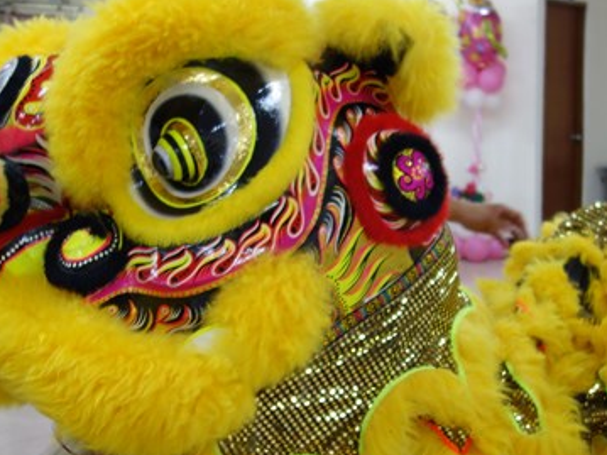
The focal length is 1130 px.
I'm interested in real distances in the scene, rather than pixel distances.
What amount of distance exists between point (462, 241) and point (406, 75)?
7.00 m

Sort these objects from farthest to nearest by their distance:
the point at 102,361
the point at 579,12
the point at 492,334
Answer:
the point at 579,12 → the point at 492,334 → the point at 102,361

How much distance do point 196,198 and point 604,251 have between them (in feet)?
3.21

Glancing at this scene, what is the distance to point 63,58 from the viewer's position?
1.53 meters

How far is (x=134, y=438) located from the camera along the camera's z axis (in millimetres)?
1400

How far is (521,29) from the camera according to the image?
9.65 metres

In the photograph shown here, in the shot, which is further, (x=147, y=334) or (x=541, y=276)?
(x=541, y=276)

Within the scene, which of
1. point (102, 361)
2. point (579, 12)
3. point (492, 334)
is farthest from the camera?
point (579, 12)

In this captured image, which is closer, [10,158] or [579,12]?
[10,158]

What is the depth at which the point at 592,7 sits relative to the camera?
35.5 feet

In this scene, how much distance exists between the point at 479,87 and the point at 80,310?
8.46 meters

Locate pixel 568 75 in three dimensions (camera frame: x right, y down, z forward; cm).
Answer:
(251, -144, 1073)

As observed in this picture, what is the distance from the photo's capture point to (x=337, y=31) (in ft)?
5.32

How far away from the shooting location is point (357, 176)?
5.07ft

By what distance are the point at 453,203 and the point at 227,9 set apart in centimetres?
62

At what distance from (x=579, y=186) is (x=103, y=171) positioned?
9.97 meters

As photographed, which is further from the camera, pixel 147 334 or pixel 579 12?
pixel 579 12

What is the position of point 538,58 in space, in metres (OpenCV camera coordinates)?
(1.98, -1.42, 9.54)

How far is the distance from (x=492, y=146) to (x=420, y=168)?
8419 mm

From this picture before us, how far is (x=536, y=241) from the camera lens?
7.46 feet

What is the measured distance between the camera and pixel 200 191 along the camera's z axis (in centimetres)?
149

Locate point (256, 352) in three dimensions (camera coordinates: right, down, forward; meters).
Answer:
(-0.06, 0.16, 1.43)

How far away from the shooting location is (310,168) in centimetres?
153
